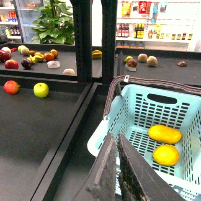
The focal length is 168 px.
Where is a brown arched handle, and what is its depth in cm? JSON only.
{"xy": [165, 85], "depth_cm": 40.8}
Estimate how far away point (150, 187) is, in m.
0.057
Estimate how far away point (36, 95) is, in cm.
96.2
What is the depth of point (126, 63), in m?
1.425
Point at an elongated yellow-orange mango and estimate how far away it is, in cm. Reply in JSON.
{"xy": [165, 134], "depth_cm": 61.6}
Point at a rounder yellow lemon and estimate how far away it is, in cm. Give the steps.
Pixel: (166, 154)
Endpoints: (152, 155), (179, 155)
Span in pixels = 179 - 152 = 27 px
Actual span ~ 8.6 cm
Depth = focal length * actual span / span in pixels = 168 * 8.6 / 27 = 53.5 cm
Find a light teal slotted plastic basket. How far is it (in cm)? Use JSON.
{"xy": [131, 109], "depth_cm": 68.9}
